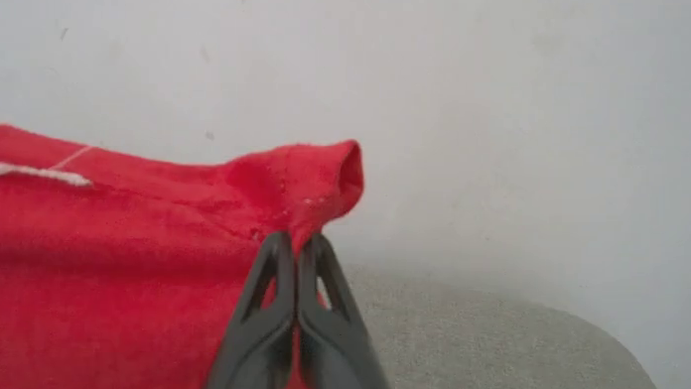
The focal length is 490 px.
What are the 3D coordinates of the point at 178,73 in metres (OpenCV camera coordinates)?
(-0.168, -0.121, 0.475)

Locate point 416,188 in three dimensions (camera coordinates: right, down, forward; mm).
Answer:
(74, -7, 527)

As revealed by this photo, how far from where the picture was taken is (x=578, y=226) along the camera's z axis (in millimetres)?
536

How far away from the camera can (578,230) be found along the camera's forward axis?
539mm

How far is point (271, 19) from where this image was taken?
436 millimetres

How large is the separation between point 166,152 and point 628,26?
454 millimetres

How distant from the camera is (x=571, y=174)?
0.502 m

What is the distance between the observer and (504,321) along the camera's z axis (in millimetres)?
430

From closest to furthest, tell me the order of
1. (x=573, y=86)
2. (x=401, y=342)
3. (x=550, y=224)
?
(x=401, y=342) → (x=573, y=86) → (x=550, y=224)

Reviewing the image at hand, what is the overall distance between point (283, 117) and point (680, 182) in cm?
39.0

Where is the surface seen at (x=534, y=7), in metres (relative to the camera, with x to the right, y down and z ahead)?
(0.156, -0.155, 0.416)

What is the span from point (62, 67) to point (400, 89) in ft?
1.143

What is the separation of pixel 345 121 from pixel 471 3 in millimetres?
155

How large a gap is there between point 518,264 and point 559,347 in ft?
0.516

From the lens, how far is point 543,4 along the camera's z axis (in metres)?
0.414

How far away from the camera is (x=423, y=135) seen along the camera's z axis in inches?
19.31

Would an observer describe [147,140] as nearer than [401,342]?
No

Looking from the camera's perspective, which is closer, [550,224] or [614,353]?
[614,353]

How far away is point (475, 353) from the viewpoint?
0.389 m

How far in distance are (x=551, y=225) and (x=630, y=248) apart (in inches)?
3.49

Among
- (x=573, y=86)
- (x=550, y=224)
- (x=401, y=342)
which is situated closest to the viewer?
(x=401, y=342)

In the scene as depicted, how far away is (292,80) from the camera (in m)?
0.469
